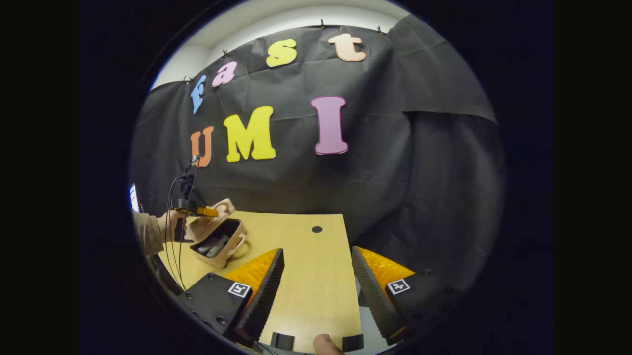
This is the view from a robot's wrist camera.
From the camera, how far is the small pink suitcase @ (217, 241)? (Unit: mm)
~581 mm
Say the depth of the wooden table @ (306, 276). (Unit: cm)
~44.3 cm
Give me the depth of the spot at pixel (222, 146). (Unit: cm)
~80.7 cm
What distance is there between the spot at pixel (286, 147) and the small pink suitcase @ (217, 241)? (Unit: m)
~0.646 m
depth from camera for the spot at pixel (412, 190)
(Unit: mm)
~744 mm
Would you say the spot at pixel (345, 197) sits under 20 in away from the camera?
No
